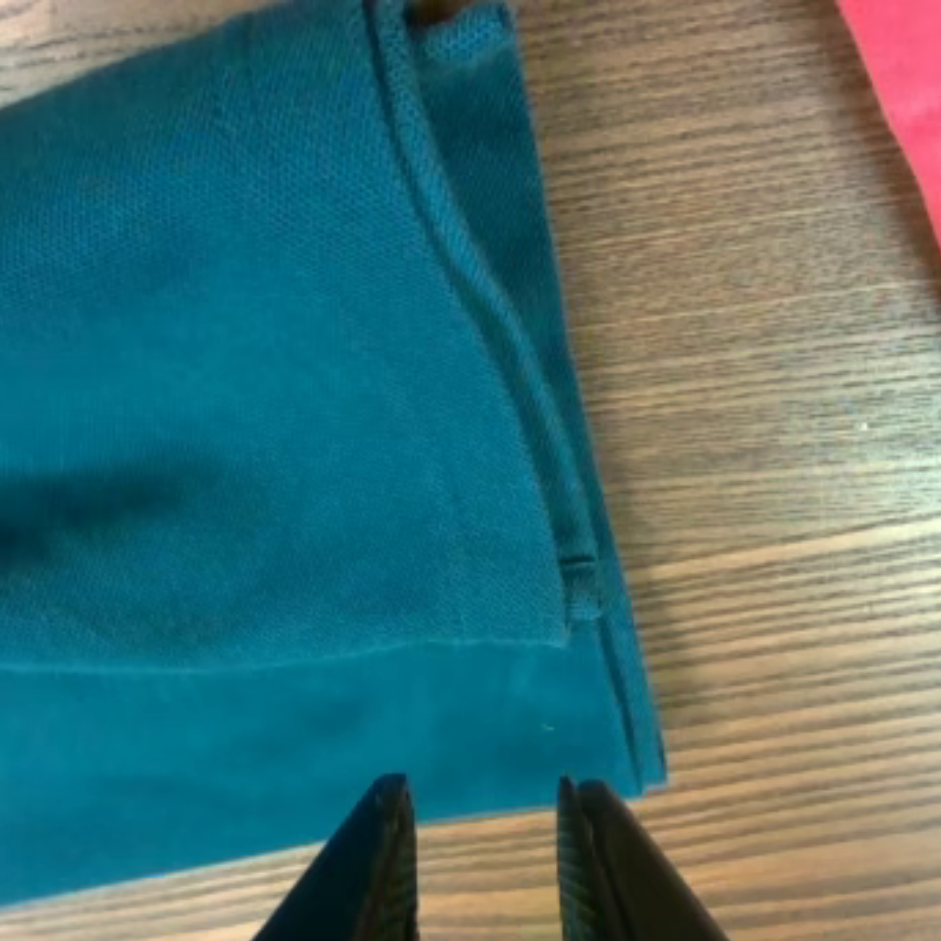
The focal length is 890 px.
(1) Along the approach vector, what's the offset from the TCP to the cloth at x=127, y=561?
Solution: 3.2 inches
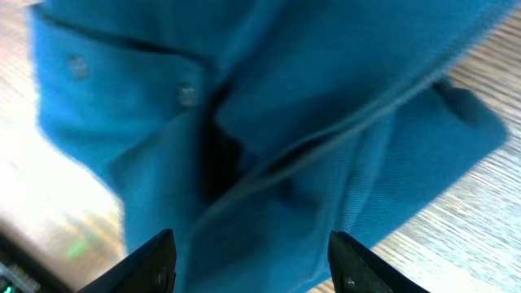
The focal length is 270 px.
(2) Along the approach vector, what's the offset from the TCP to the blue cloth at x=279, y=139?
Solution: 1.7 inches
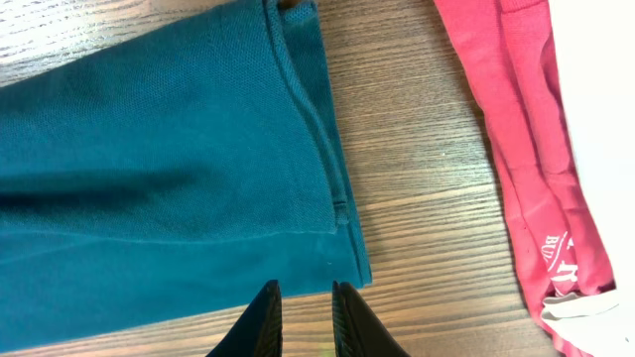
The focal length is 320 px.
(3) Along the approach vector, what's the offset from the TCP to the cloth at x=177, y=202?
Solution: 3.2 inches
